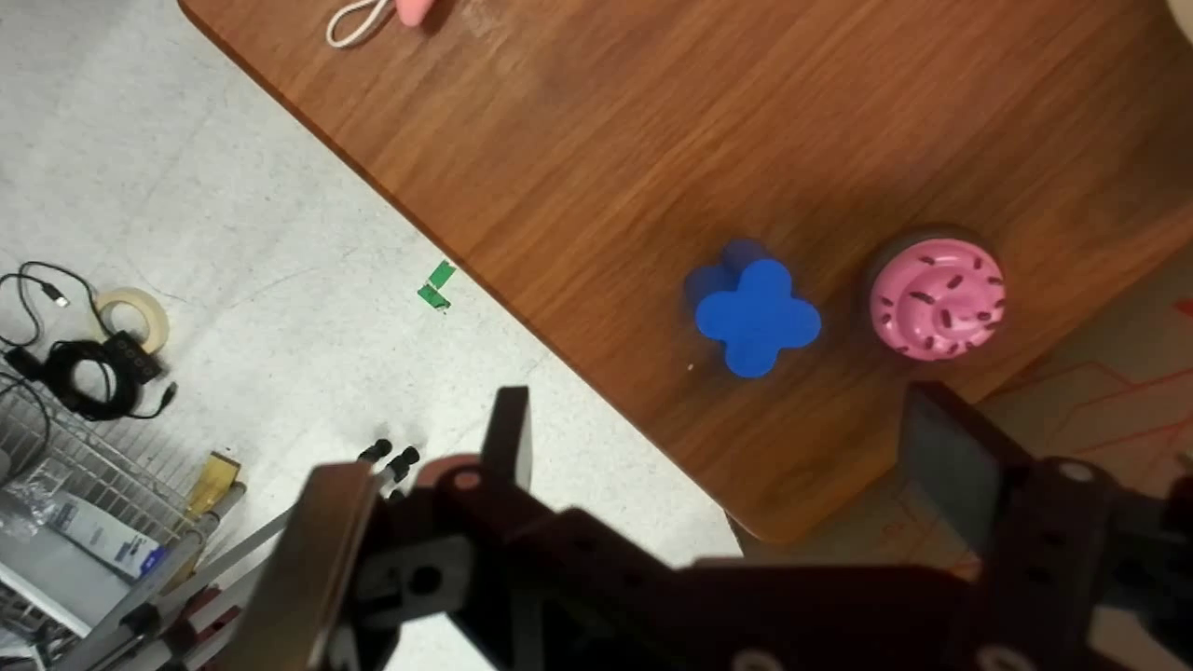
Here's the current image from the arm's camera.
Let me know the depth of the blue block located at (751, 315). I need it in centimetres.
23.4
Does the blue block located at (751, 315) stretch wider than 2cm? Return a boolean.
True
